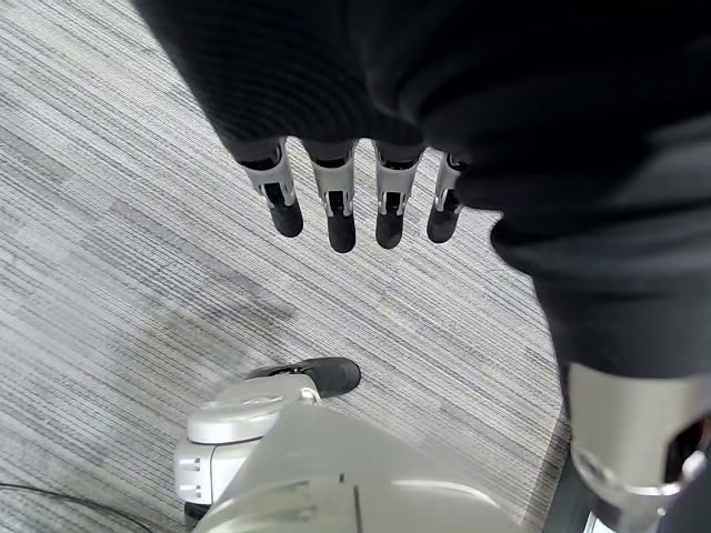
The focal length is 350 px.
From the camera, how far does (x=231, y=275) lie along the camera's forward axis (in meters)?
0.511

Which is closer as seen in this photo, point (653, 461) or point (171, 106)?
point (653, 461)

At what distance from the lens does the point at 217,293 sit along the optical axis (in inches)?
19.77

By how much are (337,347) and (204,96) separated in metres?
0.466

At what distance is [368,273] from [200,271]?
24.9 centimetres

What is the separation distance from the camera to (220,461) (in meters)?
0.230

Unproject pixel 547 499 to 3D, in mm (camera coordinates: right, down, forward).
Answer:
(287, 333, 545)

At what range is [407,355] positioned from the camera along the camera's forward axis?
1.787ft

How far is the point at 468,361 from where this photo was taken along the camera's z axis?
1.853ft

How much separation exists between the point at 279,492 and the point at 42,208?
0.573 metres

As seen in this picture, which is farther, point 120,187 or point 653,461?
point 120,187

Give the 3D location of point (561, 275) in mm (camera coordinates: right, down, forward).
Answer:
(33, -2, 59)

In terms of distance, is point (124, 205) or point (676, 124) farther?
point (124, 205)

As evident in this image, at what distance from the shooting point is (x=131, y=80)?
532 millimetres

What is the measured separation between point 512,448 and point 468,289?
0.853 ft

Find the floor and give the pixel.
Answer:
[133,221]

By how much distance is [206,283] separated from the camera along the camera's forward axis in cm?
50.2

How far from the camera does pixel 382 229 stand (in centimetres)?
18.1
